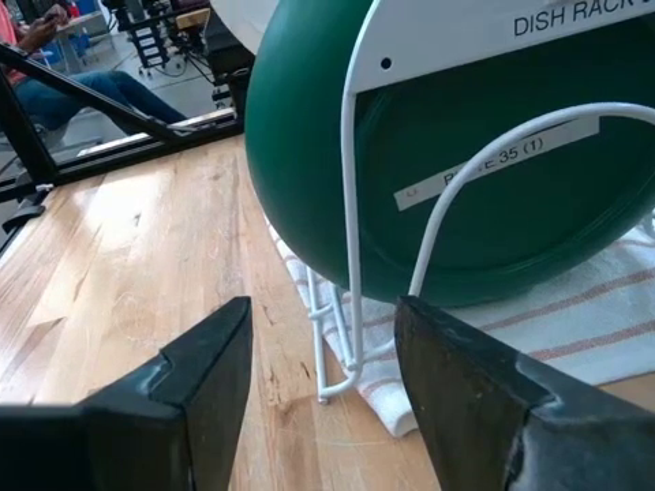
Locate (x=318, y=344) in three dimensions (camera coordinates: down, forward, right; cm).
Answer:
(6.5, 29.3, -0.6)

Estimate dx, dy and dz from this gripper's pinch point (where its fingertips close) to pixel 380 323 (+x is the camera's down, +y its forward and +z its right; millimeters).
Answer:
(32, 184, 33)

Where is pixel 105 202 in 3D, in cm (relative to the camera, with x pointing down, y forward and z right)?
(-5.9, 57.5, -30.2)

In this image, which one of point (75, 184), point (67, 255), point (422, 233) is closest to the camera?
point (422, 233)

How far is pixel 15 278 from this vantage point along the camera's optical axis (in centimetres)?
44.6

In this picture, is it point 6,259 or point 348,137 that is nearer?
point 348,137

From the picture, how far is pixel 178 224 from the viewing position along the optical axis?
19.07 inches

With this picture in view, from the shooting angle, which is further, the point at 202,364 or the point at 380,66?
the point at 380,66

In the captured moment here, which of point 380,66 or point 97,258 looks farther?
point 97,258

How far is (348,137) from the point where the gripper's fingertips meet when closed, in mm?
84

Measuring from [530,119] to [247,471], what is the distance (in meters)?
0.215

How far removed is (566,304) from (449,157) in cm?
14.2

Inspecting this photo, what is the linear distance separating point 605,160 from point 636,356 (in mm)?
108

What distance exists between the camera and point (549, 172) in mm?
217

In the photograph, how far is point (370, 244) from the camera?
0.214 m

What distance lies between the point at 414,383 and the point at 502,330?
19.3 cm

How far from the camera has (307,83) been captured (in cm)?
17.5

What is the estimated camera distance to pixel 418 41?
0.510 ft

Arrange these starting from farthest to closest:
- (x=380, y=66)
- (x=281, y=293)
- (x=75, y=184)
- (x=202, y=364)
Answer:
(x=75, y=184), (x=281, y=293), (x=380, y=66), (x=202, y=364)

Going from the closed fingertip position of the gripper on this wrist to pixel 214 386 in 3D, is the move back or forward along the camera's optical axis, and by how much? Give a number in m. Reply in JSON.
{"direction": "back", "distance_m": 0.041}

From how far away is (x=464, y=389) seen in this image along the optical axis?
0.075 metres

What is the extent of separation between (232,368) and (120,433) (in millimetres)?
43

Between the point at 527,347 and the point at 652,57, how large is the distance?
0.509 feet

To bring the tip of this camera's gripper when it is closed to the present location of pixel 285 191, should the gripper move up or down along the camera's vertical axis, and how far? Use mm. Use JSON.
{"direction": "up", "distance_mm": 43}

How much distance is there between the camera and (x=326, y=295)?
0.330m

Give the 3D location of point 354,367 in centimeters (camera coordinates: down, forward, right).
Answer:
(6.8, 24.9, 1.4)

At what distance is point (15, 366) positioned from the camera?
1.083ft
